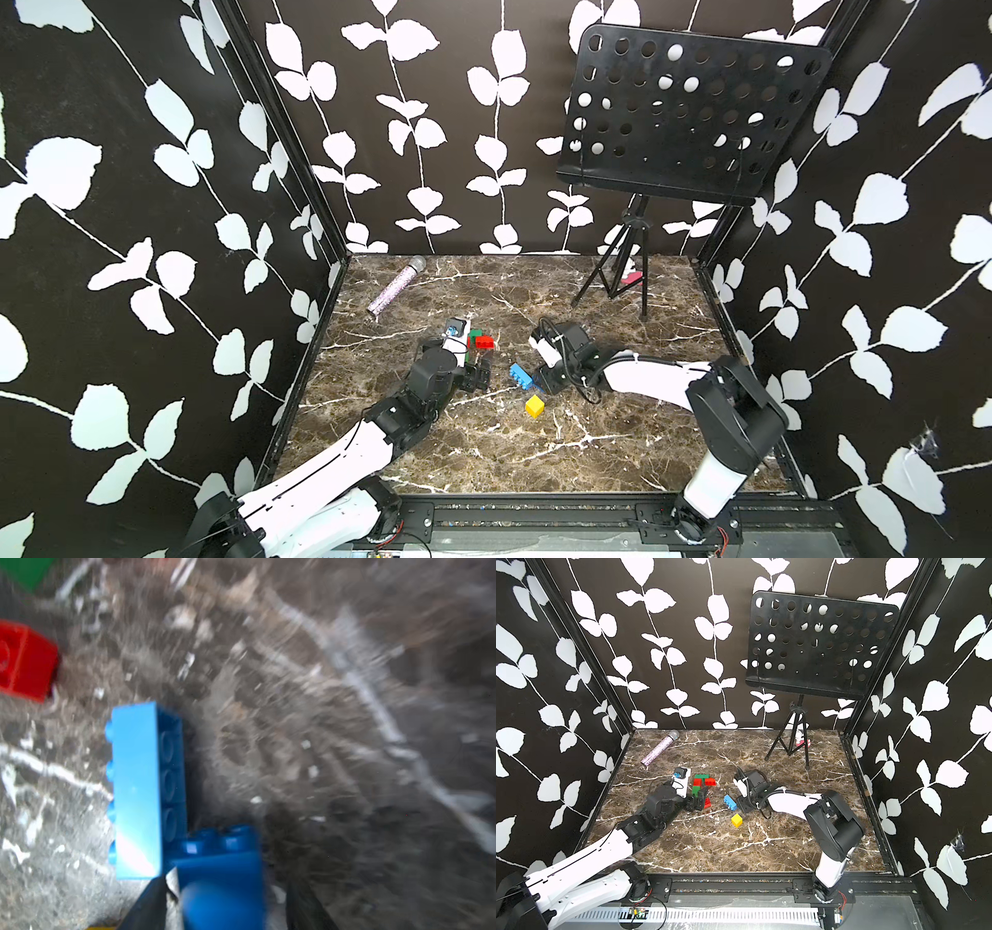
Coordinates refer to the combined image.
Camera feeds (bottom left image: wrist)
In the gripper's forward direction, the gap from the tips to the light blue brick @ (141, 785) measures 2.0 centimeters.
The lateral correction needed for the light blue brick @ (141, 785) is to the left.
